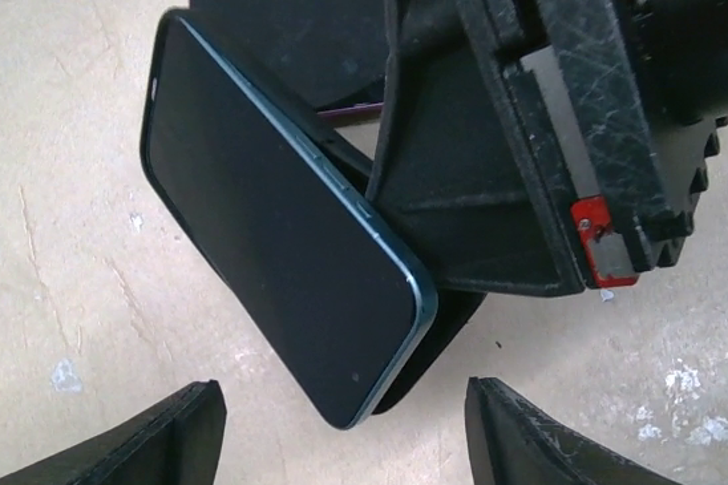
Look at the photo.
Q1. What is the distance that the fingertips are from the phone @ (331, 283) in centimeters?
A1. 3.5 cm.

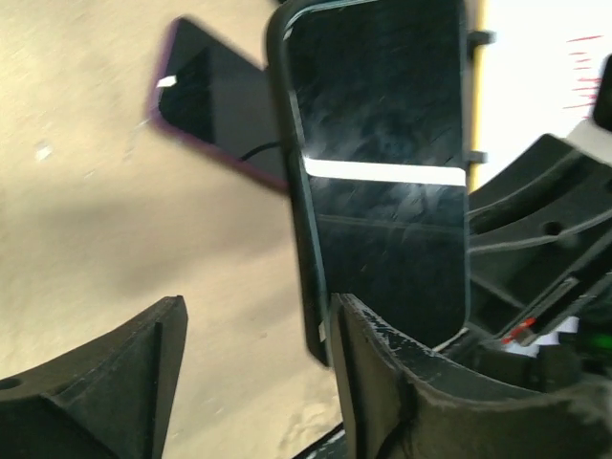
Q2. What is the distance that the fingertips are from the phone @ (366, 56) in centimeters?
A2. 9.1 cm.

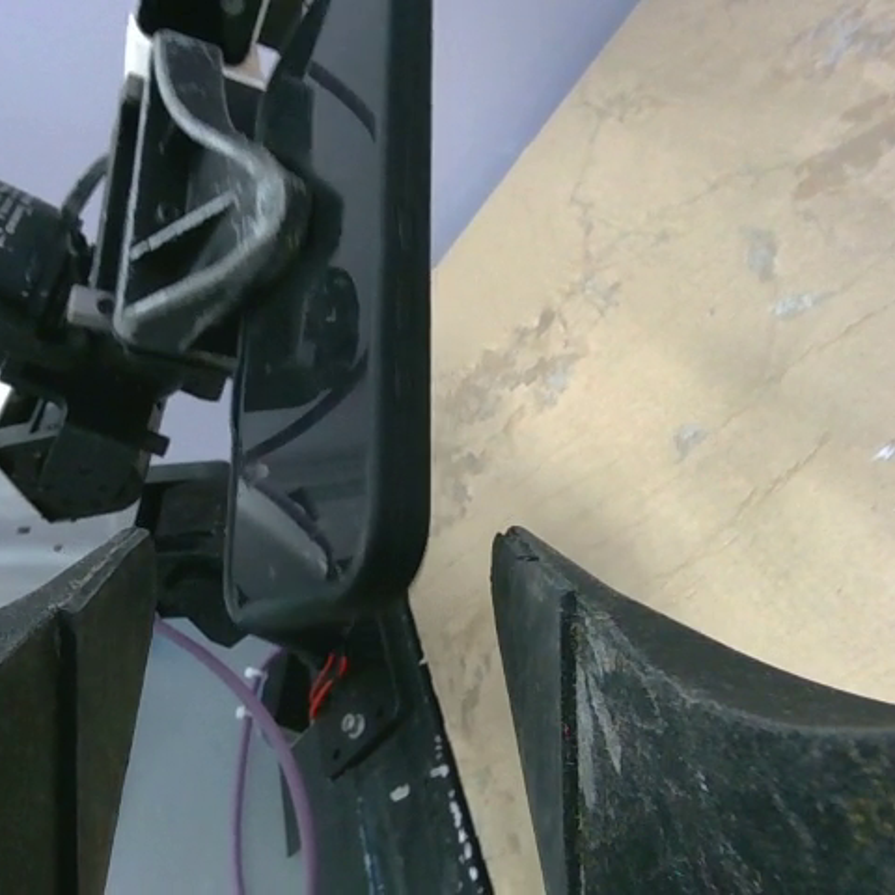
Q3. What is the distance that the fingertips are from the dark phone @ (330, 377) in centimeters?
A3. 3.1 cm.

